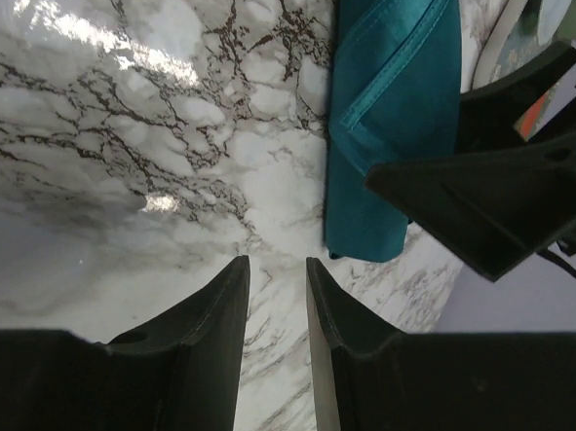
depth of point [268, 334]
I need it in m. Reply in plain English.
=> 0.269 metres or so.
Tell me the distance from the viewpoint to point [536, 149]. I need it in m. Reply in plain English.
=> Close to 0.160 metres.
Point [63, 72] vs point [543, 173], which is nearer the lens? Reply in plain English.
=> Point [63, 72], it seems.
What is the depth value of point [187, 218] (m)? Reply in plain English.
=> I'd estimate 0.169 metres.
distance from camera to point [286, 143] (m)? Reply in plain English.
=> I'd say 0.200 metres.
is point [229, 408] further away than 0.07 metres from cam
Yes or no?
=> yes
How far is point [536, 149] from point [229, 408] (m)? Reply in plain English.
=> The distance is about 0.157 metres.
